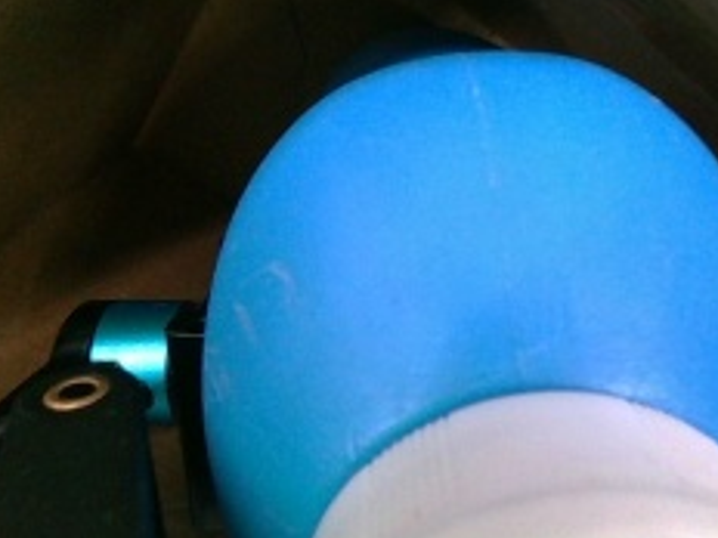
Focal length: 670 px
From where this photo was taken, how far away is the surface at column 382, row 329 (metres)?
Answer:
0.067m
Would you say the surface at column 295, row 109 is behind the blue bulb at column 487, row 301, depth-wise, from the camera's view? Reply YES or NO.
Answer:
YES
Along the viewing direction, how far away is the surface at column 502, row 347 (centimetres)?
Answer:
6.4cm
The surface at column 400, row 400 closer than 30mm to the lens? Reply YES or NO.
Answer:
NO
